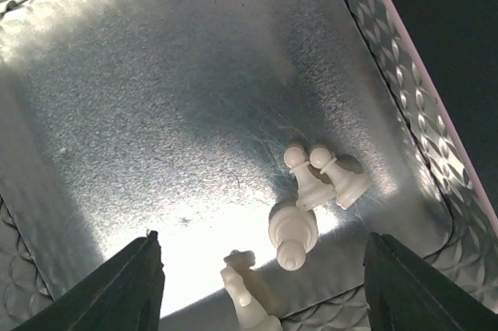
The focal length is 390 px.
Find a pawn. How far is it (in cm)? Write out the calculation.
Location: (350, 184)
Endpoints: (312, 150), (359, 196)
Apparent size = √((359 − 312)² + (196 − 150)²) = 66 px
Real size ≈ 2.4 cm
Depth = focal length × real size / apparent size = 390 × 2.4 / 66 = 14.2 cm
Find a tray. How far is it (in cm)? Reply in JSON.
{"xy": [134, 99], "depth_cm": 16.2}
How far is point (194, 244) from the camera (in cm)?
16.3
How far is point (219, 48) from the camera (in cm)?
15.8
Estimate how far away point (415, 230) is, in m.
0.153
